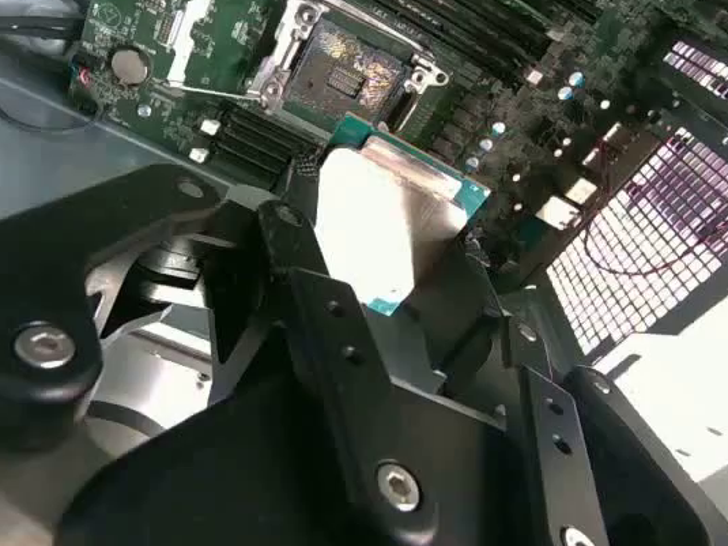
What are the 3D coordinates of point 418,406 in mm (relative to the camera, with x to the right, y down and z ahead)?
(8, 21, 85)

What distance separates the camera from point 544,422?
0.286 ft

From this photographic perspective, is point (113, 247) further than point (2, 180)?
No

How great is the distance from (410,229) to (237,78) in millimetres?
209

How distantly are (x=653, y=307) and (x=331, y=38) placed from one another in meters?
0.214

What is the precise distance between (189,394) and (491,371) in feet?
1.172

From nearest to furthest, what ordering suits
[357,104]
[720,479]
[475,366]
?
[475,366] → [357,104] → [720,479]

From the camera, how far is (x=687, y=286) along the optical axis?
24.8 cm

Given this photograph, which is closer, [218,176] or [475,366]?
[475,366]

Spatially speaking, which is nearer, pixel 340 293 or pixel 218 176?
pixel 340 293

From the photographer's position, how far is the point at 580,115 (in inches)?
12.55

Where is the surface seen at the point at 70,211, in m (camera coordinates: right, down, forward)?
(-0.045, -0.009, 0.080)

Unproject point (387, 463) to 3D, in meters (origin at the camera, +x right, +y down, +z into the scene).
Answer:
(0.003, 0.022, 0.065)

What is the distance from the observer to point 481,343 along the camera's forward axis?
0.119 m

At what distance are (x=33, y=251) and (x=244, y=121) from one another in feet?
0.877

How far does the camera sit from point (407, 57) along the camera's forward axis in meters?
0.301

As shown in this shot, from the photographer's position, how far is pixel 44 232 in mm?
74

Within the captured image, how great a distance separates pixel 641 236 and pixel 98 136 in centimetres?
30.8

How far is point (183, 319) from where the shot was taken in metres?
0.234

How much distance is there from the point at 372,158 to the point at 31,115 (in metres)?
0.246

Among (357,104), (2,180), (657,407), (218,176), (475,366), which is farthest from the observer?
(657,407)

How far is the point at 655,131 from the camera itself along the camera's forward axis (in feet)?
0.983

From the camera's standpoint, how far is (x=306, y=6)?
0.277 meters
